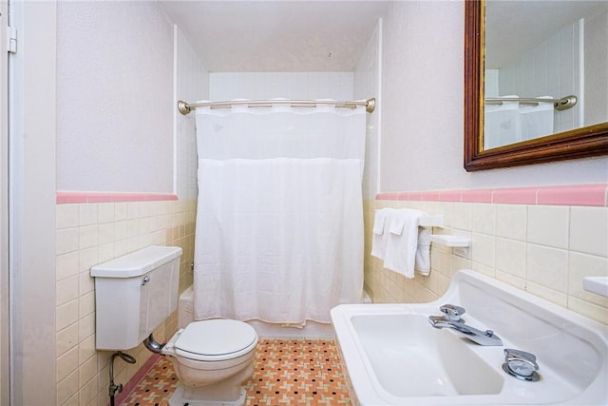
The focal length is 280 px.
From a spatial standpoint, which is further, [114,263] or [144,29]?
[144,29]

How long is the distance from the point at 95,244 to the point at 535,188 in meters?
1.59

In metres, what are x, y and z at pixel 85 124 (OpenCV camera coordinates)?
(-0.92, -0.33, 1.17)

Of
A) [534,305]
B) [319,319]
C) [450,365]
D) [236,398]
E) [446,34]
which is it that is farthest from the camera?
[319,319]

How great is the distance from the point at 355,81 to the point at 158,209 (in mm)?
1943

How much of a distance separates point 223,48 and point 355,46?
1036 mm

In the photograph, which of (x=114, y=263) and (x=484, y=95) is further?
(x=114, y=263)

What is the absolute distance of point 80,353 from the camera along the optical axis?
114 centimetres

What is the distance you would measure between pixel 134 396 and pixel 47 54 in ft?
5.27

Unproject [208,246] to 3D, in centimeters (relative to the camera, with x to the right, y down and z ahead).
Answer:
(-68, 31, 197)

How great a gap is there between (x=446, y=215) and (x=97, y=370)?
5.37 ft

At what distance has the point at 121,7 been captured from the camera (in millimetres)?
1382

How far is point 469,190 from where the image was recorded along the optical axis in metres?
0.93

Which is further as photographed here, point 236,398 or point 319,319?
point 319,319

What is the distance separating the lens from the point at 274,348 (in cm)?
192

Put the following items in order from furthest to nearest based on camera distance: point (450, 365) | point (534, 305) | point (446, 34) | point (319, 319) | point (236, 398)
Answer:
point (319, 319) > point (236, 398) > point (446, 34) > point (450, 365) > point (534, 305)

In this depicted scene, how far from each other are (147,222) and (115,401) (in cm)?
89

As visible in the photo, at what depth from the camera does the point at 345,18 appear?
6.02ft

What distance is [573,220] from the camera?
0.58 metres

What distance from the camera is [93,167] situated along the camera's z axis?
1.21 meters

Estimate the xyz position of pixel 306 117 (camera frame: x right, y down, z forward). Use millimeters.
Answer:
(17, -607, 1964)

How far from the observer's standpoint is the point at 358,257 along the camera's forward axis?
1.96 meters

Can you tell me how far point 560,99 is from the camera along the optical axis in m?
0.64
